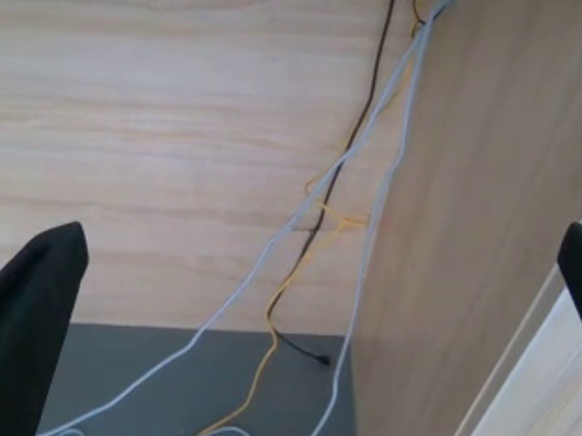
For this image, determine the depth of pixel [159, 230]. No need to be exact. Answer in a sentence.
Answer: From the lens, pixel [159, 230] is about 107 centimeters away.
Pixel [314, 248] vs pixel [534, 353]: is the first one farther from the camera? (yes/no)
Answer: Yes
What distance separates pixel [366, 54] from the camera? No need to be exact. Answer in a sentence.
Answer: Pixel [366, 54] has a depth from the camera of 86 centimeters.
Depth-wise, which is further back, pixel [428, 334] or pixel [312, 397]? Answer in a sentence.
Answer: Of the pair pixel [428, 334] and pixel [312, 397], the one farther out is pixel [312, 397].
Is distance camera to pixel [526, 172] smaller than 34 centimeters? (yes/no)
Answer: No
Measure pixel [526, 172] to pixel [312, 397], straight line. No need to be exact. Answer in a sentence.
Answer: The vector from pixel [526, 172] to pixel [312, 397] has a length of 74 centimeters.
